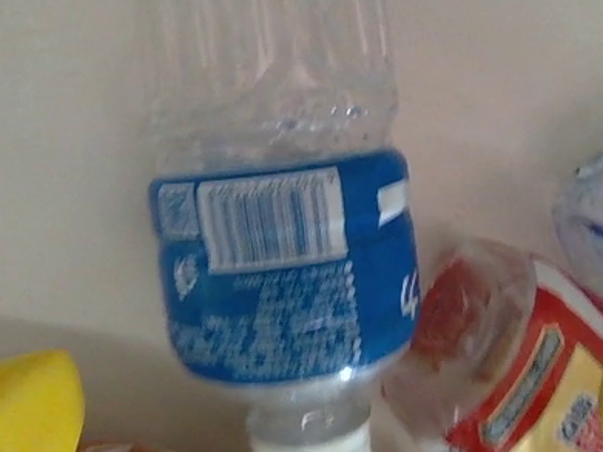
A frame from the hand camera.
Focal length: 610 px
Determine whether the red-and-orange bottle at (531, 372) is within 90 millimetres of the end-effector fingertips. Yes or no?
yes

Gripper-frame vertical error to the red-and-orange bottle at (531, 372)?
34 millimetres down

